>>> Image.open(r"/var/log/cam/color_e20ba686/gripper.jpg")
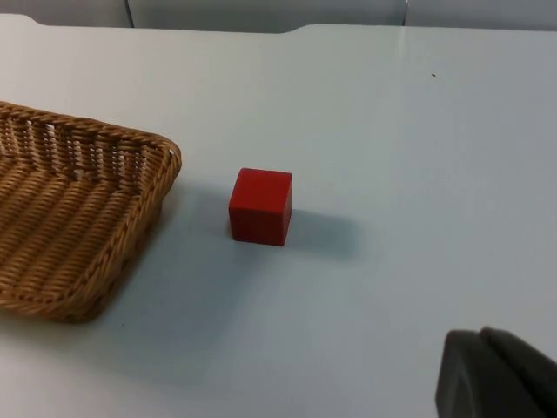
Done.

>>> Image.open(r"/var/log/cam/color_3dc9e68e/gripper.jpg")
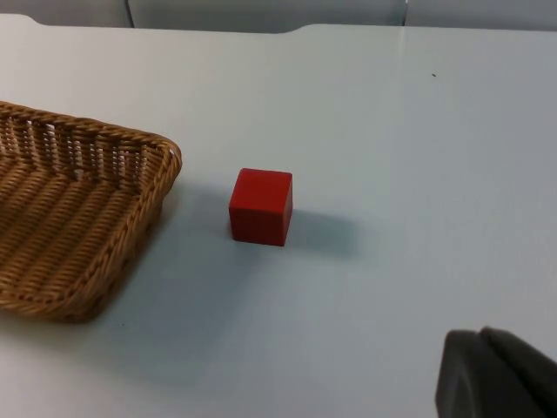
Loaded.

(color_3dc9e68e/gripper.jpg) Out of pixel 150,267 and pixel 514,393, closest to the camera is pixel 514,393.
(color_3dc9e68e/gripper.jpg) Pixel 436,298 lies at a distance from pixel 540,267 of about 4.0 inches.
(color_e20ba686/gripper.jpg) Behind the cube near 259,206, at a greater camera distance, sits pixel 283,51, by 9.7 inches.
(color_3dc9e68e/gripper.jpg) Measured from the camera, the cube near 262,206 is 18.1 inches away.
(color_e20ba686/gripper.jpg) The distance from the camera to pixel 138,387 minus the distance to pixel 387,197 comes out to -4.9 inches.
